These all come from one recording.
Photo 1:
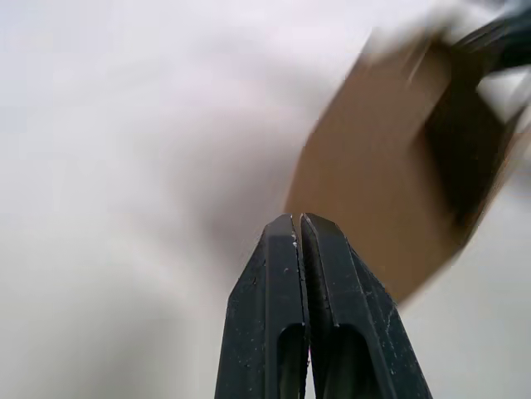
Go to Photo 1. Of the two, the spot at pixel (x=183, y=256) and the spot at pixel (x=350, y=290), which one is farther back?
spot at pixel (x=183, y=256)

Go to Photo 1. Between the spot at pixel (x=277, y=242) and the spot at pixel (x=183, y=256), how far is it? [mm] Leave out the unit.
95

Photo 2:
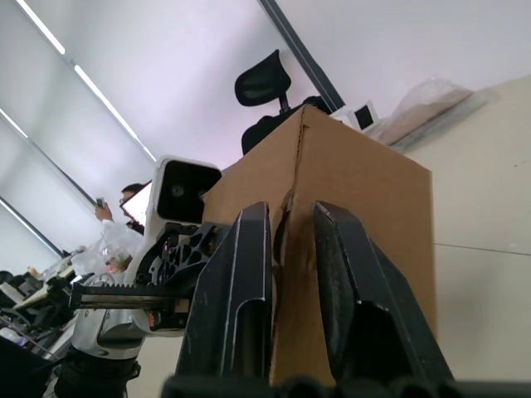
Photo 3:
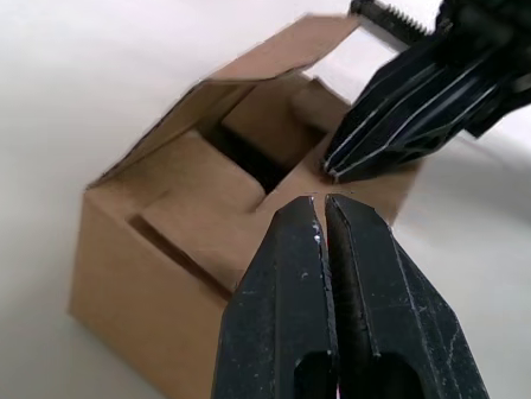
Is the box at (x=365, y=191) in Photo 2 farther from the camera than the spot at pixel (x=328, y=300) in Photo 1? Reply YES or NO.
YES

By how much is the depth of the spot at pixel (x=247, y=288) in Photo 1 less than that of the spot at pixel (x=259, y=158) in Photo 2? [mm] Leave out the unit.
76

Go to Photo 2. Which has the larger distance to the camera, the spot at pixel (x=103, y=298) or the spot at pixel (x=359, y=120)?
spot at pixel (x=359, y=120)

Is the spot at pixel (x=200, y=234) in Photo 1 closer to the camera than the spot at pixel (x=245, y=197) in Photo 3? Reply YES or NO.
NO

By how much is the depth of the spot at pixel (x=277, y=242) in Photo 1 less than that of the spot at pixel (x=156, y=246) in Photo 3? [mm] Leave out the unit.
38

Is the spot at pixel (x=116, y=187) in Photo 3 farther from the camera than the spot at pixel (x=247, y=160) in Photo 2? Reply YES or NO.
NO

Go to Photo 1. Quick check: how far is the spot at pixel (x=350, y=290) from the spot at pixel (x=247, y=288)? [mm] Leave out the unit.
20

